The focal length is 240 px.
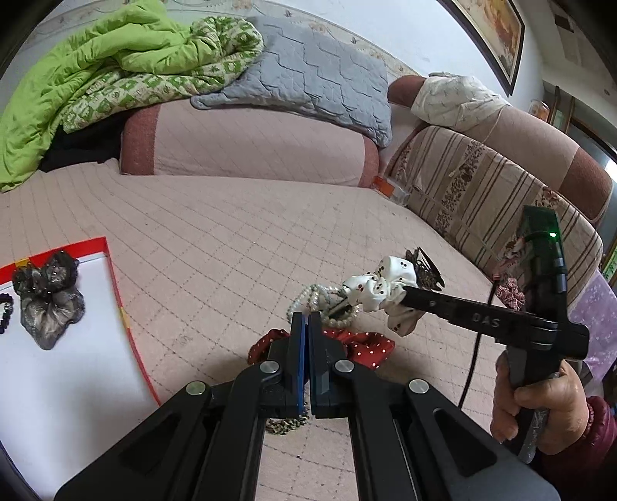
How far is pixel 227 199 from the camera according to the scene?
0.42 meters

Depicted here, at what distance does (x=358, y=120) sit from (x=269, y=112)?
291mm

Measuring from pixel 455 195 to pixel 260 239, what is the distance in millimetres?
592

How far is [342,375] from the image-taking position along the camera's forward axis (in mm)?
73

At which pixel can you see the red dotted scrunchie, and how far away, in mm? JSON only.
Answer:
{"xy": [363, 347], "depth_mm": 129}

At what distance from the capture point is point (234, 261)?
0.30 meters

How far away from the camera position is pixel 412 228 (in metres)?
0.59

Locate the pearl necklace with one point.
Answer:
[314, 299]

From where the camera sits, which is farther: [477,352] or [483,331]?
[477,352]

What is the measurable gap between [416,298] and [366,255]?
0.728 feet

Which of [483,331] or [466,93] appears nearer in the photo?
[483,331]

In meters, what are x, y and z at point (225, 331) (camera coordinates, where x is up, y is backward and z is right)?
(-0.072, -0.214, -0.079)

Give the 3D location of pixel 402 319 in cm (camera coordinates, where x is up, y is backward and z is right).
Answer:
(-5.8, -20.6, 9.0)

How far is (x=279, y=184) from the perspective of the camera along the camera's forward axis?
22.09 inches

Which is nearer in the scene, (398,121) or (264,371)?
(264,371)

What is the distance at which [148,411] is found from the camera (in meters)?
0.12

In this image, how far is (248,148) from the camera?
1.753 ft

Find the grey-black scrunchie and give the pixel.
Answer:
[48, 297]

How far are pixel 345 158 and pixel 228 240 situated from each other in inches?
19.88

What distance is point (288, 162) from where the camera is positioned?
0.60 m
